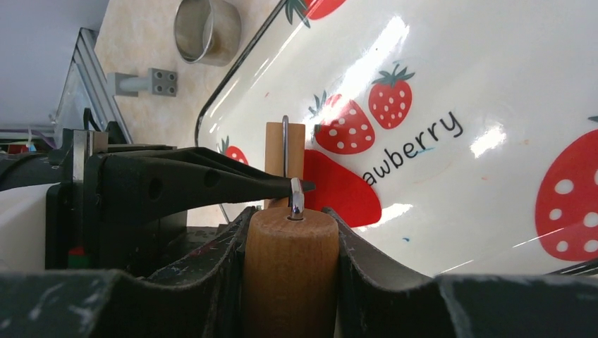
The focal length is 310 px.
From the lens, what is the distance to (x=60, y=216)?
0.096 meters

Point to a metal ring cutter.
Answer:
(207, 28)

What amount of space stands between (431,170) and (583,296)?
186mm

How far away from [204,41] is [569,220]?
35.4 cm

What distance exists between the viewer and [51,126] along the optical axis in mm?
693

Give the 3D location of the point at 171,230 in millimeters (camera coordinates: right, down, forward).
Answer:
(-68, 32, 162)

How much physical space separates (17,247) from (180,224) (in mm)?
95

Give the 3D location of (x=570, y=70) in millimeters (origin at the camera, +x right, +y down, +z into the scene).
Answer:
(143, -53, 159)

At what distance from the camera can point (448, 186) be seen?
0.656 feet

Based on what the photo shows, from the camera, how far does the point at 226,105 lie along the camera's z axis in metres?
0.330

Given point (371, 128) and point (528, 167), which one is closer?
point (528, 167)

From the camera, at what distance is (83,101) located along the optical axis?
0.574m

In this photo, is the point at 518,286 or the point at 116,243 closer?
the point at 518,286

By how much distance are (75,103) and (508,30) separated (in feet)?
2.338

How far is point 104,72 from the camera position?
0.519 metres

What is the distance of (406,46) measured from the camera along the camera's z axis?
20.9 centimetres

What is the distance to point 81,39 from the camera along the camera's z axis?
56.7 centimetres

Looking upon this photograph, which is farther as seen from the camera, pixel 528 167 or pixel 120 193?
pixel 528 167
